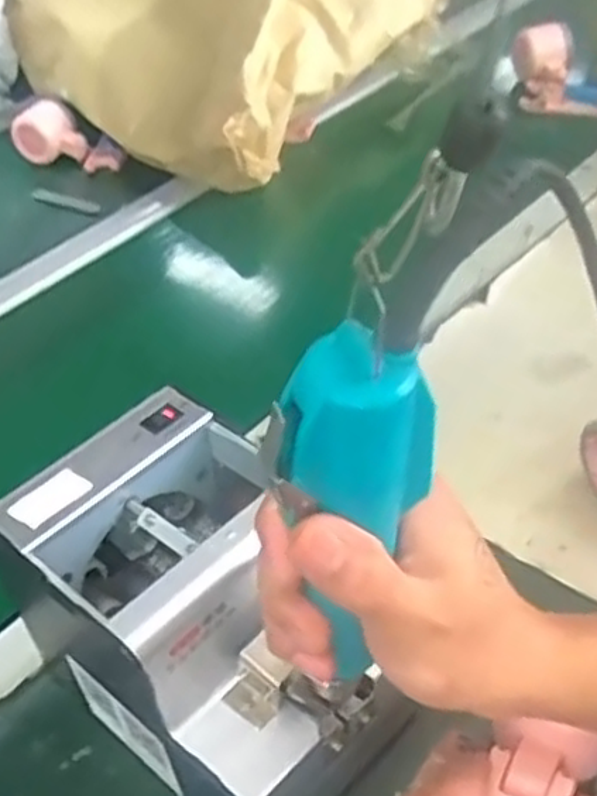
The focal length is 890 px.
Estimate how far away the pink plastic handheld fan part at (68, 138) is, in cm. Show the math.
Opposite edges: (26, 104), (116, 172)
Actual size ≈ 12.9 cm
Size in pixels = √((116 − 26)² + (172 − 104)²) = 113 px
Distance = focal length × actual size / size in pixels = 890 × 12.9 / 113 = 101.6 cm
